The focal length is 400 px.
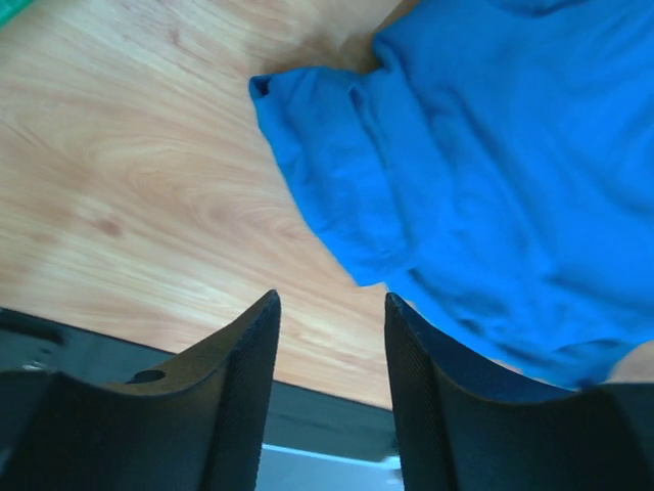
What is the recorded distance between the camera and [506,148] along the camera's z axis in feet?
0.900

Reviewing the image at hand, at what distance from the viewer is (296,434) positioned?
1.607ft

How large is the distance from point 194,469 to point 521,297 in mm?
374

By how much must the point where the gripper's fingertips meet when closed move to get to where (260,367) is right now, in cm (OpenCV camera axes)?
(-2.0, 1.3, -3.8)

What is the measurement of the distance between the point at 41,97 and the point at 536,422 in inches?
11.08

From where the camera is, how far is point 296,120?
23.2cm

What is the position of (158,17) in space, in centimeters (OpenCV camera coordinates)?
(-9.2, -12.1, 20.7)

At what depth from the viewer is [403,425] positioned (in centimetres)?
11.1

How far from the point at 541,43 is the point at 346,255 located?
0.615 feet

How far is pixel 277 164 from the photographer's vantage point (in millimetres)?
246

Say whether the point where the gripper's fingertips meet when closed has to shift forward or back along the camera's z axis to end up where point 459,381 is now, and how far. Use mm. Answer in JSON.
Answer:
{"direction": "back", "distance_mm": 74}

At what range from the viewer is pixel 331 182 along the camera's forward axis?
27.2 cm

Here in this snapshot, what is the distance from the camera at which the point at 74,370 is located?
36.9 cm

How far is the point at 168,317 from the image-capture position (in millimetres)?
344

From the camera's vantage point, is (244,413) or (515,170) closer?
(244,413)

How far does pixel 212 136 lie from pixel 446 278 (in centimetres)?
22.4

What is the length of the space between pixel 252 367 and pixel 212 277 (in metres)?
0.235

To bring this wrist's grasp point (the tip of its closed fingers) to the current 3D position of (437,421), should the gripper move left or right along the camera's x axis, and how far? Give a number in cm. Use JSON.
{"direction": "right", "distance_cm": 2.1}

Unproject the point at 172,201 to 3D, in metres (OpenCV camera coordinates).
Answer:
(-0.112, -0.033, 0.275)

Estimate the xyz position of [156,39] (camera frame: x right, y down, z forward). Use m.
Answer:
(-0.096, -0.113, 0.213)

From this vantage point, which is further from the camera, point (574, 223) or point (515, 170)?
point (574, 223)

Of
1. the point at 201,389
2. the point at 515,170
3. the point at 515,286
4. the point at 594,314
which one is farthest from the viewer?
the point at 594,314

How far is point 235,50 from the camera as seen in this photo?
0.222m

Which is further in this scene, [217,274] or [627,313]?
[627,313]

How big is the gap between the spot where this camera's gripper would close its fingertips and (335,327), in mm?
238

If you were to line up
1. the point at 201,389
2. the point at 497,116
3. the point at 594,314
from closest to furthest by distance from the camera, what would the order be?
the point at 201,389 < the point at 497,116 < the point at 594,314

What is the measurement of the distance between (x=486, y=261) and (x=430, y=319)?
0.252 ft
